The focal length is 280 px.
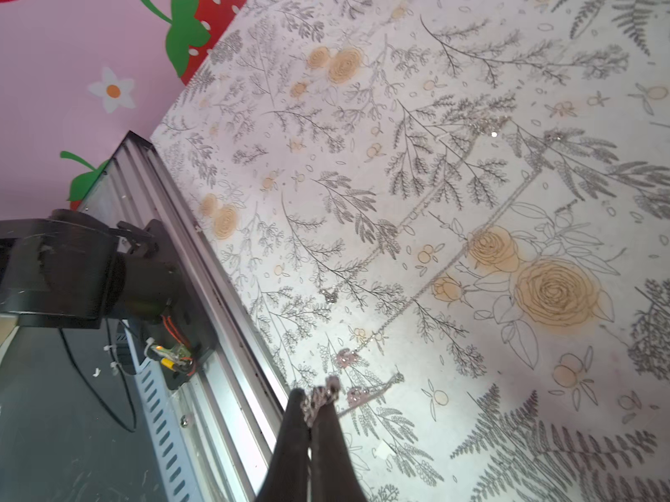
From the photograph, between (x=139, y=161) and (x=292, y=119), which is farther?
(x=139, y=161)

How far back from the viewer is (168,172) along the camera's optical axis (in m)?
0.385

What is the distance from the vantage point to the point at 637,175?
0.599 feet

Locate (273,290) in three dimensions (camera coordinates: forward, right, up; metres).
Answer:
(0.264, -0.060, -0.034)

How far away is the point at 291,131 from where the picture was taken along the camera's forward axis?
0.304 metres

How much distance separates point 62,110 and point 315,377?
1.693 feet

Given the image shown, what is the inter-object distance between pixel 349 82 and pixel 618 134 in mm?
209

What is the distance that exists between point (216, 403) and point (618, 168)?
0.341 metres

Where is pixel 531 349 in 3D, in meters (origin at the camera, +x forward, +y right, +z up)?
(0.181, 0.115, -0.054)

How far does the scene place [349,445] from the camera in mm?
206

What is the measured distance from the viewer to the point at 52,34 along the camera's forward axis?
33.3 centimetres

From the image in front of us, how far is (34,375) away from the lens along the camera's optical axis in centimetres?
38.7

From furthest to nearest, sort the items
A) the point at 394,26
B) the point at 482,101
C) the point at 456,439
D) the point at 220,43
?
the point at 220,43
the point at 394,26
the point at 482,101
the point at 456,439

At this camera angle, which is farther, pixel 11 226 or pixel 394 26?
pixel 394 26

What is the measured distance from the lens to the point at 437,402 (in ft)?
0.632

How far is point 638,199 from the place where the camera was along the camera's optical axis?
0.589 feet

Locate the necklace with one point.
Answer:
(322, 395)

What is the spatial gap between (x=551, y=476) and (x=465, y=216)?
0.477ft
